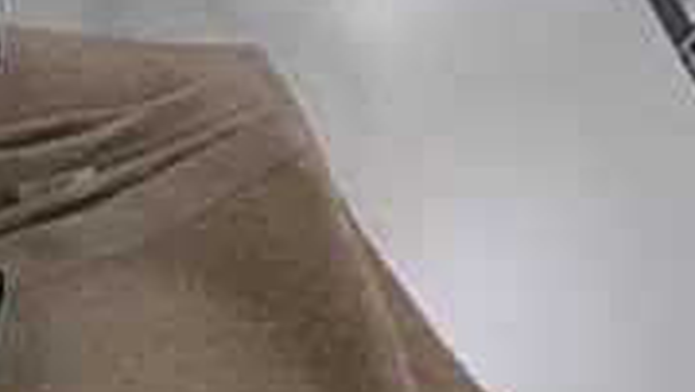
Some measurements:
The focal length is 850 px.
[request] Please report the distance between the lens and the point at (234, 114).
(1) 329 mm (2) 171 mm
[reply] 1
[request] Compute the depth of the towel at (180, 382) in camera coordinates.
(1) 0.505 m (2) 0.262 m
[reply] 2
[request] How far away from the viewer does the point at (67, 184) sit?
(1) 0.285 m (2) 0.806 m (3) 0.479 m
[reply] 1
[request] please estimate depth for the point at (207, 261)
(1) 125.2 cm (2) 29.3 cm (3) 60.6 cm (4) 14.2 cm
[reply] 2
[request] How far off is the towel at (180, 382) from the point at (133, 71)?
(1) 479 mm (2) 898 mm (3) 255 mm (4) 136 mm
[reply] 4
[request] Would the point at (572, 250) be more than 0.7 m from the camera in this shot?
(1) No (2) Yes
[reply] 1
